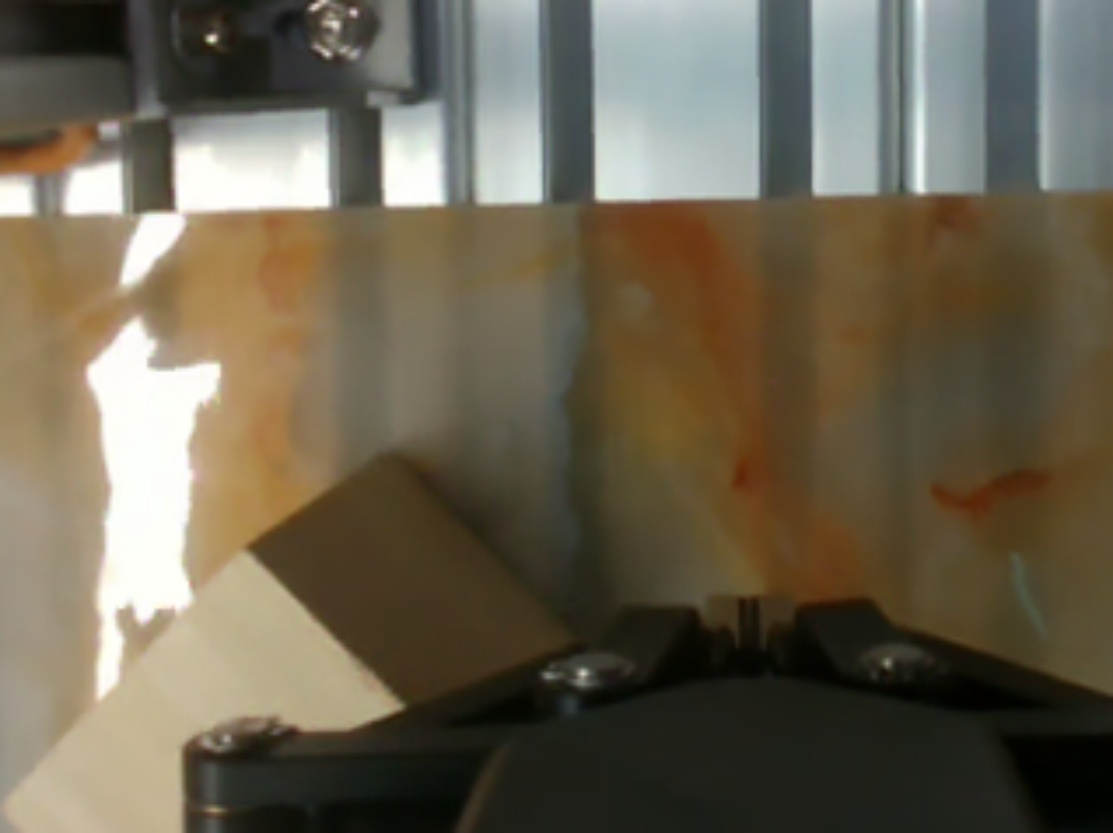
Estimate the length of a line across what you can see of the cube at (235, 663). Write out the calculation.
Physical size ~ 7.5 cm
Edge pixels: (57, 747), (485, 547)
Size in pixels = sqrt((485 - 57)**2 + (747 - 547)**2) = 472 px
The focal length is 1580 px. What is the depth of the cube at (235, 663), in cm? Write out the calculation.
Depth = focal length * physical size / size in pixels = 1580 * 7.5 / 472 = 25.1 cm
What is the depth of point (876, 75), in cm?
27.8
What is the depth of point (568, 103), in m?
0.28
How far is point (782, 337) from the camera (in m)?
0.28
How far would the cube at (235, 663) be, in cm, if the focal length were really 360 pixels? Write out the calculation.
Depth = focal length * physical size / size in pixels = 360 * 7.5 / 472 = 5.7 cm
